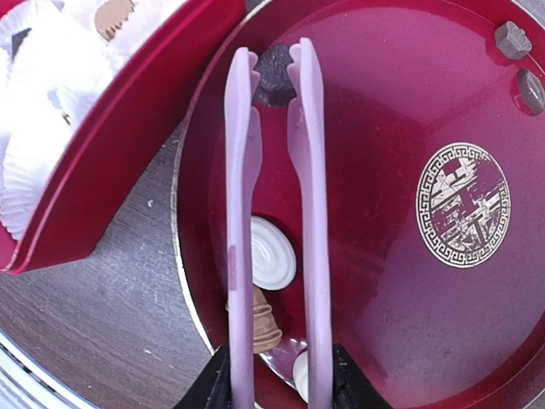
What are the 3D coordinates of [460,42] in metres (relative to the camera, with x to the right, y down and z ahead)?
(0.118, -0.103, 0.139)

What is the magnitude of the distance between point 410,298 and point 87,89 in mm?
207

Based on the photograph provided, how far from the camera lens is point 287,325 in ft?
0.45

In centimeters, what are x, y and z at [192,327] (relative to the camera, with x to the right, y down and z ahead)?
(-4.5, 6.7, 14.0)

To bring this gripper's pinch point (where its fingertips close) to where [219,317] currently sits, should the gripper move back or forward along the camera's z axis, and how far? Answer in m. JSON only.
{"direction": "forward", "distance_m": 0.032}

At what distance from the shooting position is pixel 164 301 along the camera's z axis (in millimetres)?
141

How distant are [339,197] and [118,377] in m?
0.17

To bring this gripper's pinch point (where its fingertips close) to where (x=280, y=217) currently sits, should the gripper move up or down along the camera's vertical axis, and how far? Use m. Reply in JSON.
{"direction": "up", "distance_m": 0.047}

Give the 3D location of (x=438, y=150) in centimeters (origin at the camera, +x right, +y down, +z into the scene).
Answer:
(8.7, -2.8, 13.7)

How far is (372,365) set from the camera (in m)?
0.14

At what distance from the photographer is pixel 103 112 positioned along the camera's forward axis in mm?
91

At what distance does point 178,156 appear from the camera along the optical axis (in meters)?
0.12

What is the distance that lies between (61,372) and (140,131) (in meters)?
0.18

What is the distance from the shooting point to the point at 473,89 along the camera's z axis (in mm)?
138

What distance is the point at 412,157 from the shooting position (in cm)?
13.7

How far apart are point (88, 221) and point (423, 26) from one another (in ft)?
0.72

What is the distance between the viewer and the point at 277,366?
0.13 m

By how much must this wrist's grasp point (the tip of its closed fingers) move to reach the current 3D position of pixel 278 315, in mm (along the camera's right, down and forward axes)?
(0, 2, 44)

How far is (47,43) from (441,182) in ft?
0.83

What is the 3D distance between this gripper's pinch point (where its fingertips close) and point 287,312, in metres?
0.04

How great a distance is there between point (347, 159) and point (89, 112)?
4.55 inches

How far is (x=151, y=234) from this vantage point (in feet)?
0.47
